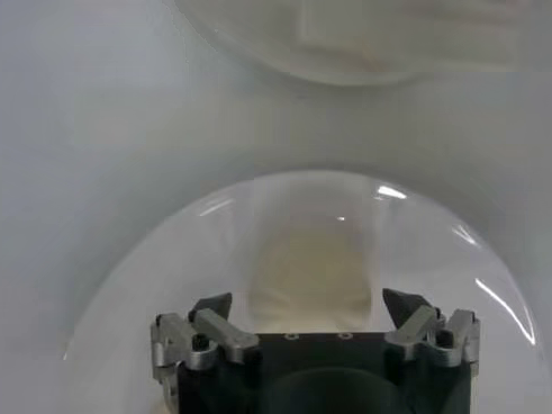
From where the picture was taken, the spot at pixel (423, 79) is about 267mm away.
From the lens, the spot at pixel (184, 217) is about 225mm away.
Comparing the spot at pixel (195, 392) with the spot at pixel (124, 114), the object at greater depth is the spot at pixel (124, 114).
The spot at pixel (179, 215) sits 224mm from the camera.
